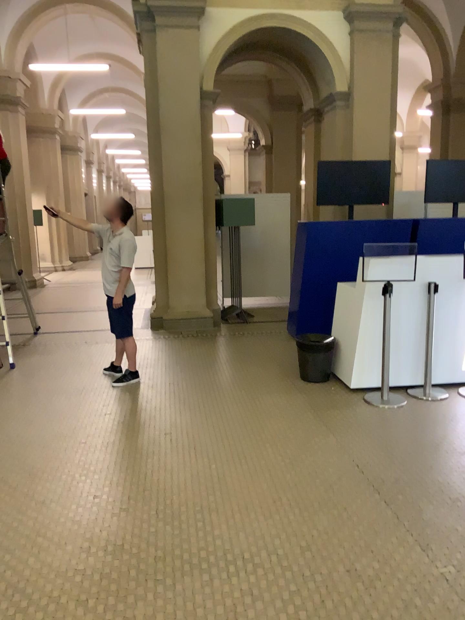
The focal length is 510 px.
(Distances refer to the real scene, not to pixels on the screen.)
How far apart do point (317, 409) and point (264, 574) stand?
1977mm

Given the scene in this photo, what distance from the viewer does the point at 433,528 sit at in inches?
99.3

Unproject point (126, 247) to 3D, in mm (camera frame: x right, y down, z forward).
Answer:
(-956, -543, 4578)

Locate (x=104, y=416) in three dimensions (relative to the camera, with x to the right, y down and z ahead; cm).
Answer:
(-101, 85, 402)

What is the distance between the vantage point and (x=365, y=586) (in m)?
2.13

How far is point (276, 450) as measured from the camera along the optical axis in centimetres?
339

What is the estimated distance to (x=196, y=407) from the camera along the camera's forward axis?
417cm

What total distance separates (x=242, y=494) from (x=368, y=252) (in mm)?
2242

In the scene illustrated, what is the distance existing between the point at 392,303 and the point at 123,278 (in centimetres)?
235

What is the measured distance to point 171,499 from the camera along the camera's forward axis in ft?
9.26

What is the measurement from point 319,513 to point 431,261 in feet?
8.30

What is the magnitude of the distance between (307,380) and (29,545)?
111 inches

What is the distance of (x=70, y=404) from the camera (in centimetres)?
429

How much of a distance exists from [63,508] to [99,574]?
0.61m

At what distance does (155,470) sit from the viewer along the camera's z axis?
315 centimetres

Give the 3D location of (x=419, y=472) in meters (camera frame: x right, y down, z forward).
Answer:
(1.10, 0.98, 3.06)

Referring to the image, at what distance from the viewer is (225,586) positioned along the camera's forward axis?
7.04ft

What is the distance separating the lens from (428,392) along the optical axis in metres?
4.40
